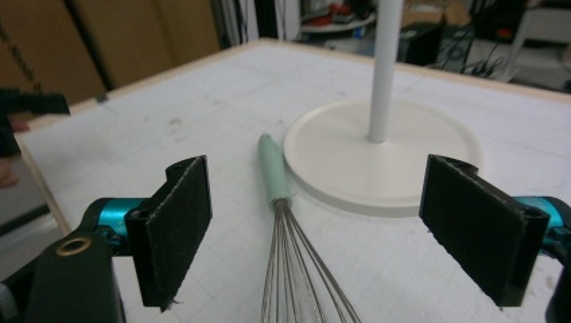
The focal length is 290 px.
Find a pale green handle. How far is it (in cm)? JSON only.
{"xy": [272, 166], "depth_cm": 28.3}
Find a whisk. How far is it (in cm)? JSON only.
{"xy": [303, 295], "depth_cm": 20.3}
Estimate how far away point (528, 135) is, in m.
0.322
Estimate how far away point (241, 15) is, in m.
1.387
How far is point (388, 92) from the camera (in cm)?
28.3
